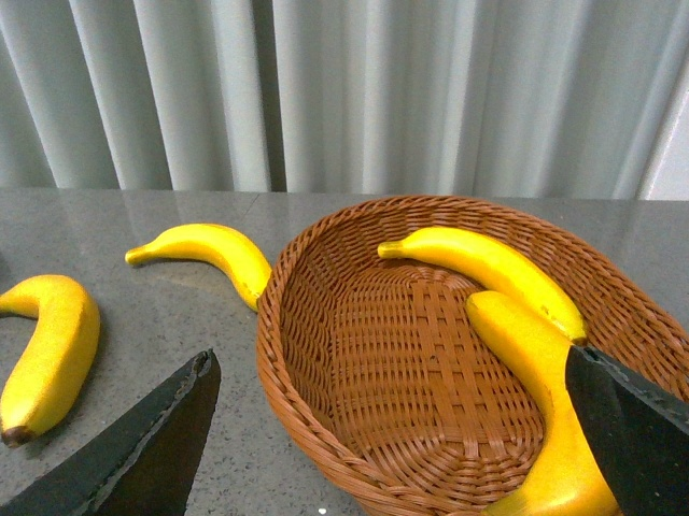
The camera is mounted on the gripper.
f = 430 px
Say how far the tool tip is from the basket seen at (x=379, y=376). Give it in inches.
8 inches
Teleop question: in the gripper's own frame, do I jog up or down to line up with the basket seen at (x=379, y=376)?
Down
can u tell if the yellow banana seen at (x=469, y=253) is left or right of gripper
Right
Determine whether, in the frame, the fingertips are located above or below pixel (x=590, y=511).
Above
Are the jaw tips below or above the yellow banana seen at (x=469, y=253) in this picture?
Below
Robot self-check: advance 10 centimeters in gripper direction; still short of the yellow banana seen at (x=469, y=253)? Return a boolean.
True
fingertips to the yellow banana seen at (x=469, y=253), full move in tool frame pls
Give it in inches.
4 inches to the right / 5 inches down / 10 inches forward
